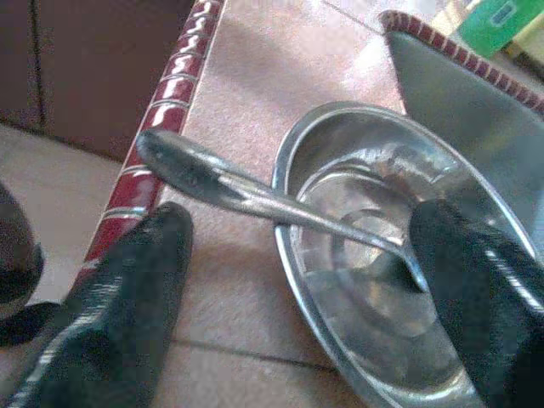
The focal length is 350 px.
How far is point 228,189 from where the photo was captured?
3.69 inches

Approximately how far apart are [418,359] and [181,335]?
0.09 meters

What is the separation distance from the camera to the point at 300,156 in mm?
131

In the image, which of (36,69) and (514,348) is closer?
(514,348)

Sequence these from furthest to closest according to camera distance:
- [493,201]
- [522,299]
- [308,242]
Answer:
[493,201] → [308,242] → [522,299]

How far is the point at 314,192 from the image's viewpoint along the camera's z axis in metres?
0.15

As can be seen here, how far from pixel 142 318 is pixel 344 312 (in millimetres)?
87

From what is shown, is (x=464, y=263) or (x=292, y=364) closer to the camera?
(x=464, y=263)

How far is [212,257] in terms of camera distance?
119 millimetres

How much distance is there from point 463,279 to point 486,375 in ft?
0.06

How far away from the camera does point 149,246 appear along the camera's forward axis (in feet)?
0.25

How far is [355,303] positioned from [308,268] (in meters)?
0.02

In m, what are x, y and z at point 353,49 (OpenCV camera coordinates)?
(0.064, -0.116, 0.266)

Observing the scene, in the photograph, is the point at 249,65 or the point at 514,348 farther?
the point at 249,65

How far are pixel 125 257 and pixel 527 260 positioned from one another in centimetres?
8.0

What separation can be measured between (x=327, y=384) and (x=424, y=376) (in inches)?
1.65

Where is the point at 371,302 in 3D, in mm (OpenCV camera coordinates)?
(41, 42, 139)

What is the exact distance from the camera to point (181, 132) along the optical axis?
0.14m

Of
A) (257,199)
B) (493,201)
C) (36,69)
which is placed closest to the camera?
(257,199)

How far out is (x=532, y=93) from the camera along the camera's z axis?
1.437 ft

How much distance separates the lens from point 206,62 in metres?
0.18

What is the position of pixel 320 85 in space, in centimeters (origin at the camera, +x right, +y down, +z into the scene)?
(3.2, -7.1, 21.5)

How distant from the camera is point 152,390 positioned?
0.07 meters
